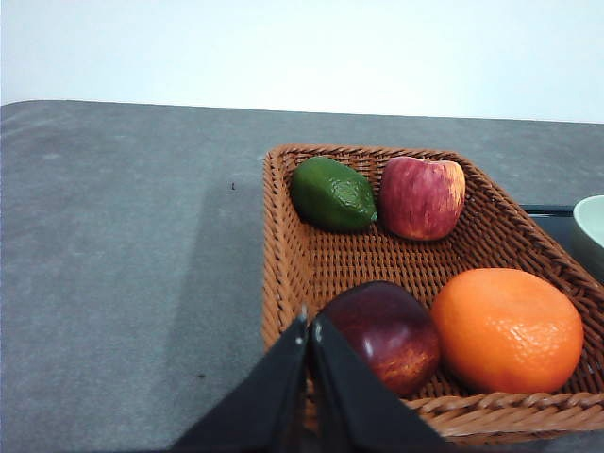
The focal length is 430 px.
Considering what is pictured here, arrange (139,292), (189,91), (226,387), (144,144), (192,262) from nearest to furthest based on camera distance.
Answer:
(226,387), (139,292), (192,262), (144,144), (189,91)

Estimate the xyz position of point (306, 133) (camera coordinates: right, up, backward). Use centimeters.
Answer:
(-1.2, 13.7, -63.7)

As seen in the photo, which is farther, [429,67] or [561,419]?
[429,67]

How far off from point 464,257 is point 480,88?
1.589 feet

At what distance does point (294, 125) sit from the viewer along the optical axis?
0.669 meters

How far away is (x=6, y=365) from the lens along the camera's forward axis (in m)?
0.251

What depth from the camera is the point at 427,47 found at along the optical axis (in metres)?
0.688

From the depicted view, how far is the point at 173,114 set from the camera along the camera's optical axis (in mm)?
666

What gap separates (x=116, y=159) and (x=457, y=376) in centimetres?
44.5

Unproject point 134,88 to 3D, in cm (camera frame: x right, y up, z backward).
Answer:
(-28.1, 21.5, -67.4)

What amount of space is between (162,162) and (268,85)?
10.25 inches

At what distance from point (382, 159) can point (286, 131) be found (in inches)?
10.12

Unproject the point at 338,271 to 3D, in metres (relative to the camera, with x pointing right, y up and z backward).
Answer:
(0.019, -0.036, -0.336)

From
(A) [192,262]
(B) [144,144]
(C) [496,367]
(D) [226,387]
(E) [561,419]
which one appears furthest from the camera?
(B) [144,144]

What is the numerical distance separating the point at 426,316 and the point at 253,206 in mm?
257

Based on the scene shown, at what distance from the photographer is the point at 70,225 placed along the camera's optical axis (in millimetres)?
382

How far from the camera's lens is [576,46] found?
2.329ft

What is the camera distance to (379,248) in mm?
366

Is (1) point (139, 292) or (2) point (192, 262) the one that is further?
(2) point (192, 262)

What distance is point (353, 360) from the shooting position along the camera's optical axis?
0.321 ft

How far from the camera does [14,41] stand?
618 millimetres

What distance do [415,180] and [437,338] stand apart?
0.155 meters
